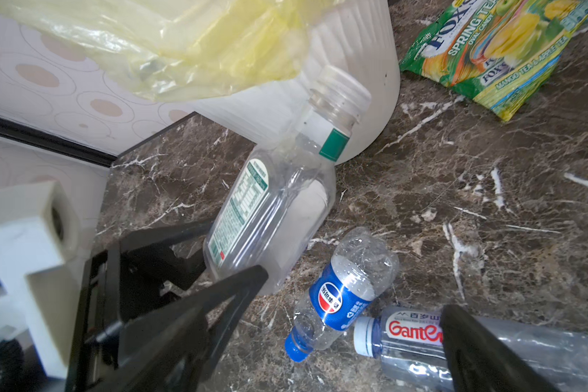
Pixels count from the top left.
Teleop check: in the wrist view, should I jog up or down to line up with the white ribbed bin at (352, 38), and how far? Answer in a sentence. You need 96 millimeters up.
How far apart sideways are the gripper tips and the snack packet at (488, 50), and in what direction? Tell me briefly. Close to 180 millimeters to the right.
side-to-side offset of the white ribbed bin at (352, 38) from fingertips
Answer in a sentence. My estimate is 25 millimeters to the right.
Robot self-check: advance 250 millimeters in gripper direction; still short of the white ribbed bin at (352, 38)? No
Project the fingertip-to-snack packet at (488, 50) vector onto the approach axis: how long is it? Tell me briefly. 227 millimeters or so.
